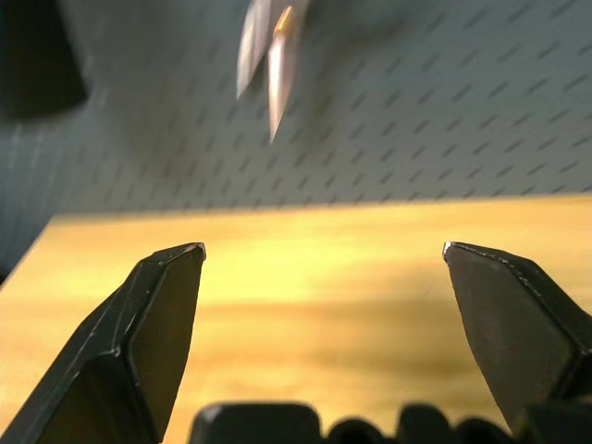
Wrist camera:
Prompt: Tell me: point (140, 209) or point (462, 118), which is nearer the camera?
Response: point (462, 118)

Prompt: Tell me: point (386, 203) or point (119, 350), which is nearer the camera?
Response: point (119, 350)

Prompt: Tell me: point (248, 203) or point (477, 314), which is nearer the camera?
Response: point (477, 314)

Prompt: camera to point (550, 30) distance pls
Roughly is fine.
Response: 9 inches

